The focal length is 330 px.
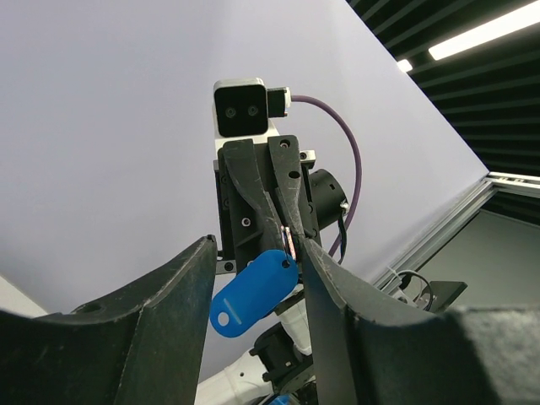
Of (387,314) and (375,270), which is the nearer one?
(387,314)

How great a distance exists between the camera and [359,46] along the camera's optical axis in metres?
0.711

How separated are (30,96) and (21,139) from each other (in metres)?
0.091

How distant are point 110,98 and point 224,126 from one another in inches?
20.99

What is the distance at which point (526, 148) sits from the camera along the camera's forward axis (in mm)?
2525

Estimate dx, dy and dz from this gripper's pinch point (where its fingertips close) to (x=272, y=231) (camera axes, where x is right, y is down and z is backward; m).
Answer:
(0.007, -0.004, -0.021)

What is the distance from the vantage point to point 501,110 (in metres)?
2.443

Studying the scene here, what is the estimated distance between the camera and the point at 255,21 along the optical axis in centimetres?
68.5

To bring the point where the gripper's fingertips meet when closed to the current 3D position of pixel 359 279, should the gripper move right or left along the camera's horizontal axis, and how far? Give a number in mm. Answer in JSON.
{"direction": "right", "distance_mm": 31}

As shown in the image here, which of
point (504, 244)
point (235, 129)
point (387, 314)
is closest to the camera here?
point (387, 314)

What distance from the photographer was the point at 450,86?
104.27 inches

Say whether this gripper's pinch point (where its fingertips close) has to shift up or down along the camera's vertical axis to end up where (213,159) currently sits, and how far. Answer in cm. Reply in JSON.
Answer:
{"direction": "up", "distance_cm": 11.9}

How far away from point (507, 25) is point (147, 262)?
7.527ft

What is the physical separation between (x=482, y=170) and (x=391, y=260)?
0.982ft

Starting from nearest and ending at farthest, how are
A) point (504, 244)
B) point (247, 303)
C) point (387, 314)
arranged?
point (387, 314)
point (247, 303)
point (504, 244)

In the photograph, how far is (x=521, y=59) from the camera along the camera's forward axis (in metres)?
1.972

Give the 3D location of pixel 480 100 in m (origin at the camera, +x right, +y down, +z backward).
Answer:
(1.624, -0.807, -2.509)

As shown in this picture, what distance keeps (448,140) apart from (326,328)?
80.5 cm

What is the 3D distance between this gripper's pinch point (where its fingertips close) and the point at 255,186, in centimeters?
6.7

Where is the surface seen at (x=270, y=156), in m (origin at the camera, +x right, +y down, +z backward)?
(0.002, -0.035, -0.234)

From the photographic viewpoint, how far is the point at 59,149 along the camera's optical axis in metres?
0.691

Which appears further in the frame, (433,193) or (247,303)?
(433,193)

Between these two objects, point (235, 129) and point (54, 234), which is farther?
point (54, 234)

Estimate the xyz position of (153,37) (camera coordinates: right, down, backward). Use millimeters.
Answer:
(-234, -345, -673)

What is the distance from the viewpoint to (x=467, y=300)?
2896 millimetres

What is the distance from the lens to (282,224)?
0.588 ft

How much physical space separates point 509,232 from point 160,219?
3.530 meters
